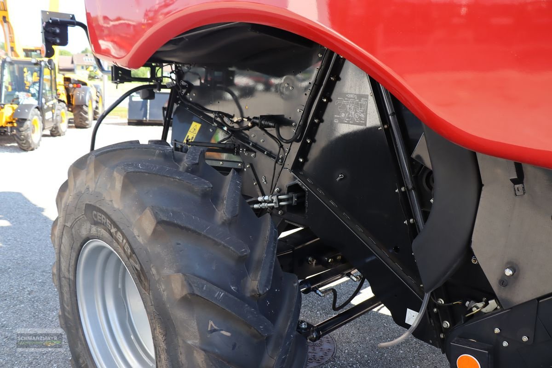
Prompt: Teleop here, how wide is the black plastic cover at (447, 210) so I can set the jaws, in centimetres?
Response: 20.8 cm

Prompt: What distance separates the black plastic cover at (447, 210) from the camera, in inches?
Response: 145.5 in

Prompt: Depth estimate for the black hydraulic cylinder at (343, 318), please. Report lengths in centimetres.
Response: 491.7 cm

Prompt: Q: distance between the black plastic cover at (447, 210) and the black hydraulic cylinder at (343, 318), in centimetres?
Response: 148.0 cm

